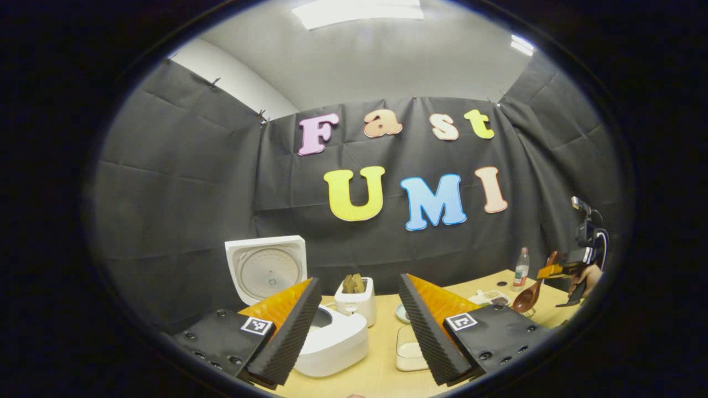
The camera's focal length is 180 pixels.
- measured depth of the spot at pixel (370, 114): 1.099 m
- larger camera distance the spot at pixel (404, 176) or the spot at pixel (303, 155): The spot at pixel (303, 155)
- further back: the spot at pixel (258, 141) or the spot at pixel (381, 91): The spot at pixel (381, 91)
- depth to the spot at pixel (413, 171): 0.962 m
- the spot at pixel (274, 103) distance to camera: 2.275 m
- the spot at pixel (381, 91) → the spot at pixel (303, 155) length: 2.251 m
